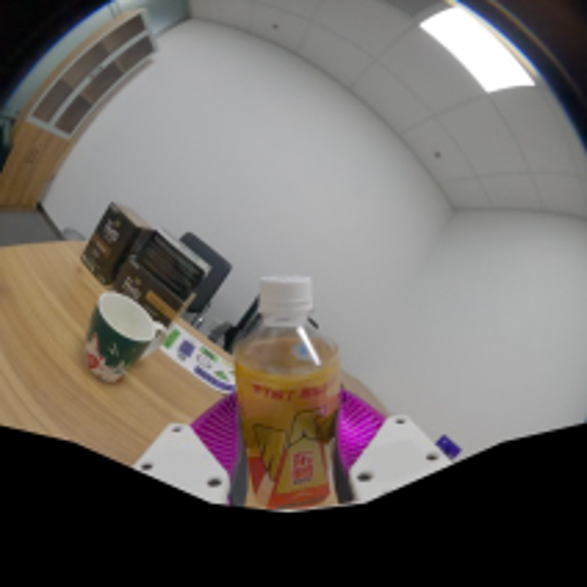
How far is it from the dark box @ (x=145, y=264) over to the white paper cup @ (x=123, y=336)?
9.1 inches
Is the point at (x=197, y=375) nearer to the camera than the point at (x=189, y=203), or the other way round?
The point at (x=197, y=375)
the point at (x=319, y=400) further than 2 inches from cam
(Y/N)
Y
